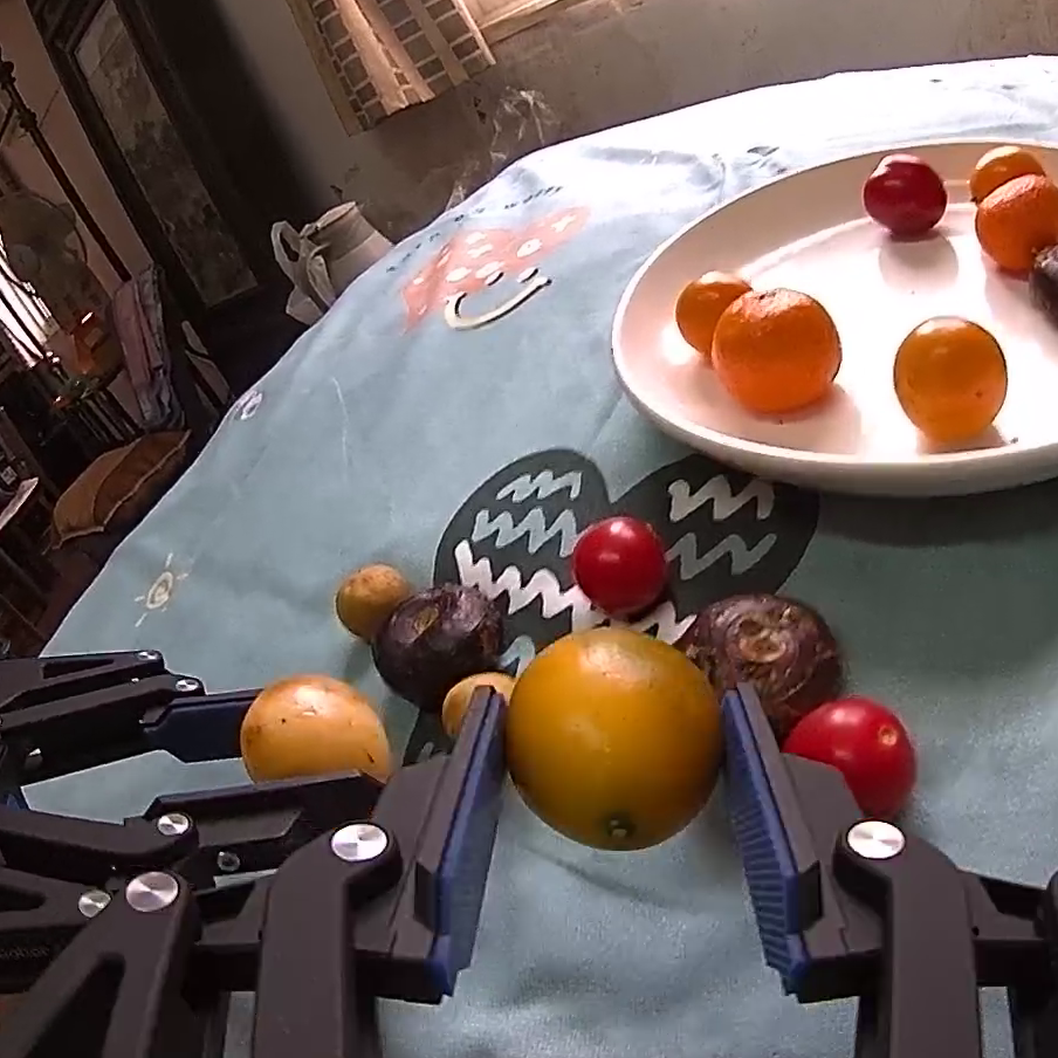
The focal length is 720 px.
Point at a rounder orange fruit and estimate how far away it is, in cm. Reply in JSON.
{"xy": [616, 739], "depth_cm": 10.8}
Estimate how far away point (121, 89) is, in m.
1.181
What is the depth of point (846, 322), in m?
0.276
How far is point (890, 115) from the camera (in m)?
0.408
